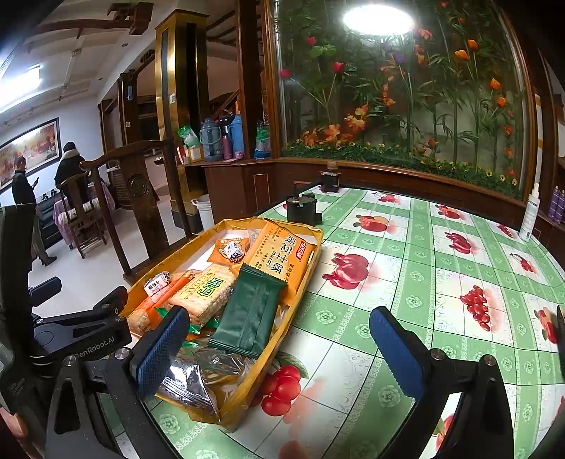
is the point at [274, 212] closer than 9 in to the camera
(Y/N)
N.
Is the distance from the camera to the green pack at [247, 318] smaller than the distance from the camera to the yellow tray at [311, 261]? (Y/N)
Y.
Does the point at [438, 301] or the point at [266, 119] sit farther from the camera?
point at [266, 119]
closer one? the point at [229, 269] / the point at [337, 403]
point at [337, 403]
In this image, which is closer: the point at [204, 90] or the point at [376, 406]?
point at [376, 406]
How far would I have to move to get from the green pack at [247, 318] to the point at [204, 90] in a straight line, in inches?
94.7
